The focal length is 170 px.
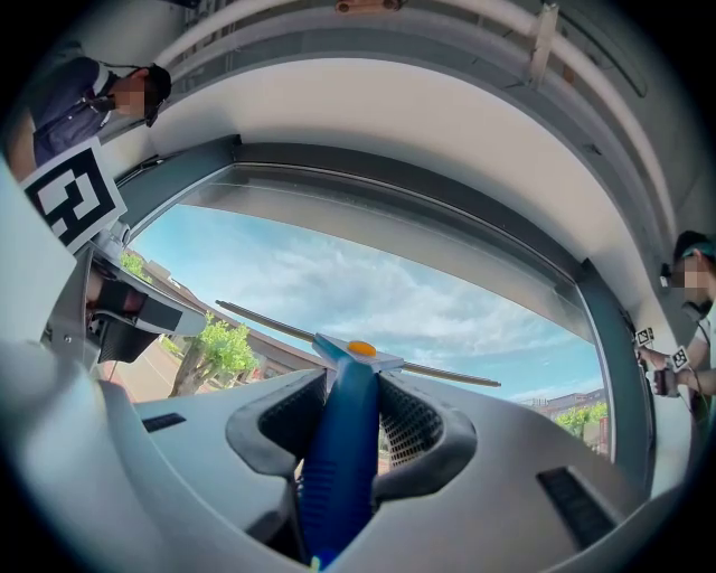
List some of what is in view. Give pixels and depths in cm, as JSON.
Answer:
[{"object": "squeegee", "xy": [341, 442], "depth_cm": 6.2}]

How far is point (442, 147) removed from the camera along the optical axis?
14.52 inches

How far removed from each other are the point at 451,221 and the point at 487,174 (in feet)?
0.621

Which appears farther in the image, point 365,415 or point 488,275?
point 488,275

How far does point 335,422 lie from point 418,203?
58.7cm

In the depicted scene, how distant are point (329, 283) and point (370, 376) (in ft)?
1.836

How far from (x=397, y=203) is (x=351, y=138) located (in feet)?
0.850

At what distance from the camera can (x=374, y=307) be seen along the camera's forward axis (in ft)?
2.078

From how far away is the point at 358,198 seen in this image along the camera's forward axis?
555mm

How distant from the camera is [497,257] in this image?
21.43 inches

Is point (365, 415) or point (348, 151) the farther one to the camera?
point (348, 151)

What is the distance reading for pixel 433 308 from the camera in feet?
1.970

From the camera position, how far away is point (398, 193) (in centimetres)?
48.5

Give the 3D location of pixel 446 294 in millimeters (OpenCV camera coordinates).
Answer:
(348, 13, 589)

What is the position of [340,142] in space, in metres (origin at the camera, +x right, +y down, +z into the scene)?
(-0.043, -0.485, 0.448)

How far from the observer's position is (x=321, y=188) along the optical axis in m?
0.560

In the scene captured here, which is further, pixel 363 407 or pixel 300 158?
pixel 300 158

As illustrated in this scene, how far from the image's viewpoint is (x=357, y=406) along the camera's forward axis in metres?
0.080
